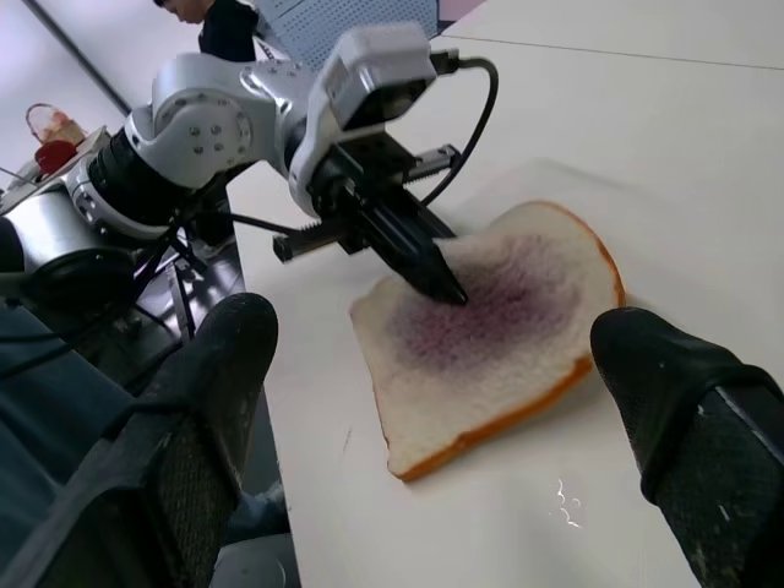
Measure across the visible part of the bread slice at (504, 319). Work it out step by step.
True span: about 14.2 cm
Edges: (375, 390), (611, 261)
Apparent span = sqrt((611 - 375)^2 + (390 - 261)^2) = 269 px
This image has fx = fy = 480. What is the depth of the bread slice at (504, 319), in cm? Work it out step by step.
Distance = focal length * true span / apparent span = 480 * 14.2 / 269 = 25.3 cm
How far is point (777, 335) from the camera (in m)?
0.20
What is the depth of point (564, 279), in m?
0.24
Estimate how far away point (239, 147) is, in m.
0.30
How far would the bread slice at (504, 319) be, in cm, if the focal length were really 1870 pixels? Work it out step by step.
Distance = focal length * true span / apparent span = 1870 * 14.2 / 269 = 98.7 cm
